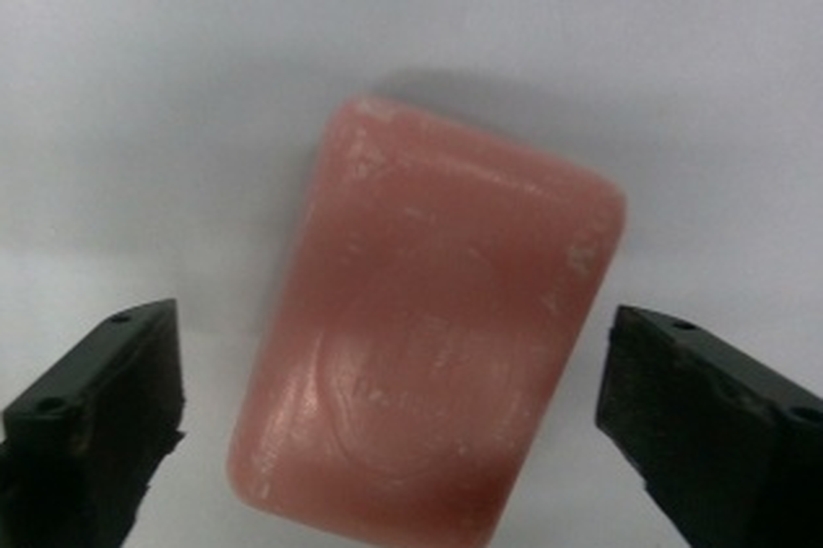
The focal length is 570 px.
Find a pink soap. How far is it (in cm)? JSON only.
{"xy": [427, 333], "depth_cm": 9.4}
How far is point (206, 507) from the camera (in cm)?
13.5
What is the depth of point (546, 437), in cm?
13.1
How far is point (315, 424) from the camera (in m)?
0.10
